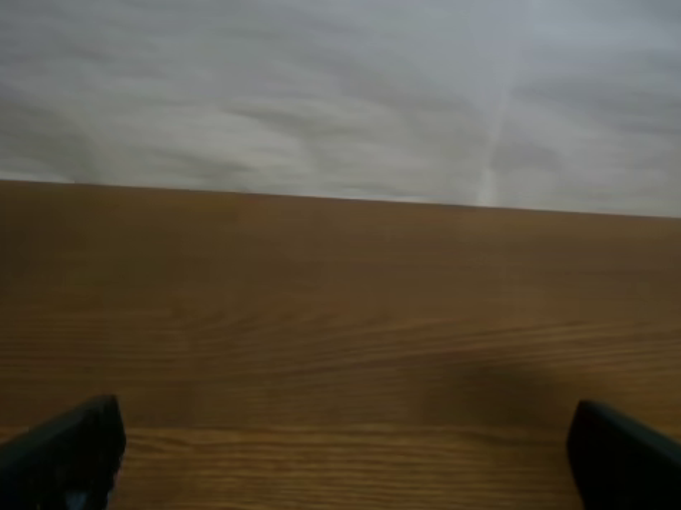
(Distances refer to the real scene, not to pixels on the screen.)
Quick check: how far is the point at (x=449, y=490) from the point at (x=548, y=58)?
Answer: 20.6 inches
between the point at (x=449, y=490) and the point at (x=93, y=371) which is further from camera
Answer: The point at (x=93, y=371)
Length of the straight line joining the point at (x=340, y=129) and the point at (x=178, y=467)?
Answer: 17.6 inches
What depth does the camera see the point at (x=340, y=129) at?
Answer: 23.7 inches
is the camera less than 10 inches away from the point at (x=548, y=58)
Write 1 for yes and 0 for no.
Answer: 0
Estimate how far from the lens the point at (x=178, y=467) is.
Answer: 10.8 inches
